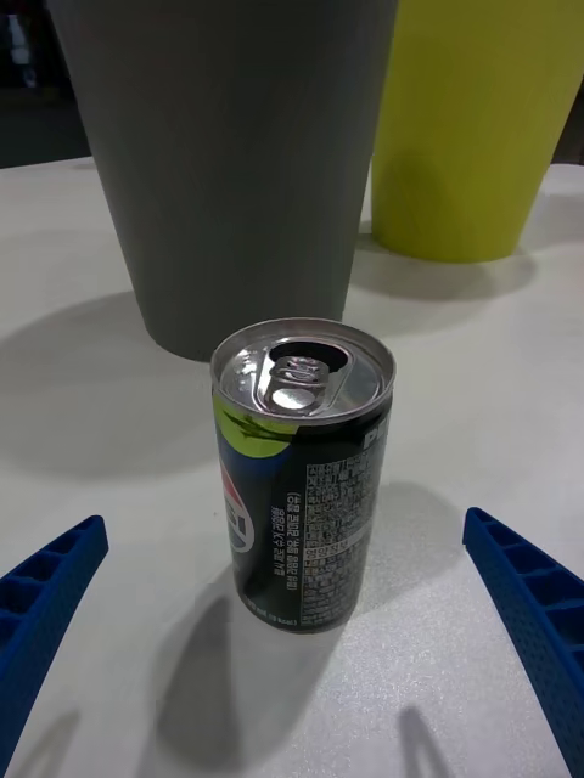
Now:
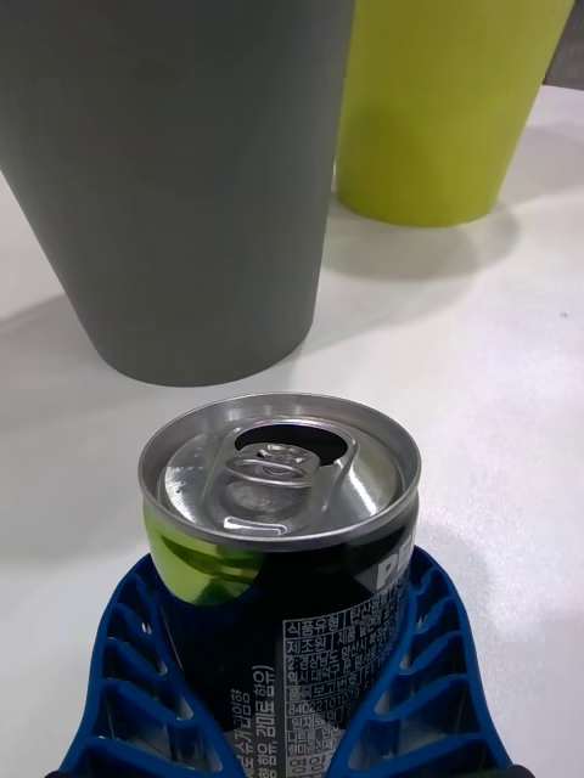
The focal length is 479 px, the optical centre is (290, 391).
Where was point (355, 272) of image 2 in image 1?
[385, 292]
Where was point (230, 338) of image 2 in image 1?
[273, 320]
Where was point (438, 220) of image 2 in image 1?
[462, 257]
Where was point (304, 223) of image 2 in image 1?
[343, 225]
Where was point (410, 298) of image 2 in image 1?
[432, 313]
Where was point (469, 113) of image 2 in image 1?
[489, 164]
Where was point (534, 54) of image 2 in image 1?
[546, 119]
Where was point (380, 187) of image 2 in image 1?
[410, 226]
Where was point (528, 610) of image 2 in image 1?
hidden
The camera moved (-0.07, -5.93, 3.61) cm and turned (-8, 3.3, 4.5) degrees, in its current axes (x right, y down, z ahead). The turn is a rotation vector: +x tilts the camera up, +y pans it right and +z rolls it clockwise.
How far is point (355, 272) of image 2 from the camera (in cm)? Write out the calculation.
Same point in image 1: (385, 292)
Lens distortion: small
With the camera's turn undone = (385, 292) rotated by (8, -3.3, -4.5) degrees = (349, 215)
Parallax in y = 215 − 272 = -57 px
Pixels from centre = 215 − 391 = -176 px
Depth = (focal length × move down − pixels from centre × move ahead) / parallax = (479 × (-5.93) − (-176) × 3.61) / (-57) = (-2840.47 − (-635.36)) / (-57) = -2205.11 / (-57) = 38.7 cm
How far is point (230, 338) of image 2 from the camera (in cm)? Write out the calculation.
Same point in image 1: (273, 320)
Lens distortion: small
With the camera's turn undone = (273, 320) rotated by (8, -3.3, -4.5) degrees = (236, 252)
Parallax in y = 252 − 338 = -86 px
Pixels from centre = 252 − 391 = -139 px
Depth = (focal length × move down − pixels from centre × move ahead) / parallax = (479 × (-5.93) − (-139) × 3.61) / (-86) = (-2840.47 − (-501.79)) / (-86) = -2338.68 / (-86) = 27.2 cm
